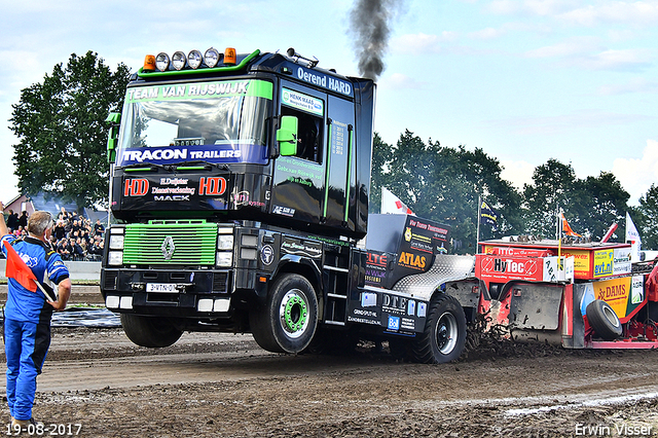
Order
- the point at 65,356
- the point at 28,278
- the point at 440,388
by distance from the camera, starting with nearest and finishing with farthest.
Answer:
1. the point at 28,278
2. the point at 440,388
3. the point at 65,356

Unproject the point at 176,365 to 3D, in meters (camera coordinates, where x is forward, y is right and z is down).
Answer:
(9.39, -1.80, 1.73)

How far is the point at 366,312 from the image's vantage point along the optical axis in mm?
9508

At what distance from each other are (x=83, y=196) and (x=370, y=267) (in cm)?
3907

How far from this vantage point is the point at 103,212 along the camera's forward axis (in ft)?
182

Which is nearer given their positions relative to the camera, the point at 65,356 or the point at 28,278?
the point at 28,278

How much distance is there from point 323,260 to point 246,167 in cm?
154

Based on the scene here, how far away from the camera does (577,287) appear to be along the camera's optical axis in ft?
40.4

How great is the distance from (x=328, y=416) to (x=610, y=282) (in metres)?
8.14

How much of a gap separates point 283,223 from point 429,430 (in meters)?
3.47

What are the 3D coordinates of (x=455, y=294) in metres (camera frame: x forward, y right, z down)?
(11.14, 1.78, 1.06)

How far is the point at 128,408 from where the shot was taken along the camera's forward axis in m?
6.22

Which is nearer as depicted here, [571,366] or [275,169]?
[275,169]

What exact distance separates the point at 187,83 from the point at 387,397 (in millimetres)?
4031

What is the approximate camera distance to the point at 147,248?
336 inches

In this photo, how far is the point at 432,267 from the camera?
1135 centimetres

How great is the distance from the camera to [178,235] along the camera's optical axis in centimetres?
838

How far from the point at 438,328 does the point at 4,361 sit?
5447 mm

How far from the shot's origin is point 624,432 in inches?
231

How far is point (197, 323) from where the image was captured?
29.3 feet

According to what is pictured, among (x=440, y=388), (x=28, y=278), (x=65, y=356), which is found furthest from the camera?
(x=65, y=356)

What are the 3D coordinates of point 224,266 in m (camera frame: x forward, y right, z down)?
(8.10, -1.06, 0.49)

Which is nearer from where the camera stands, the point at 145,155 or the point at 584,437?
the point at 584,437
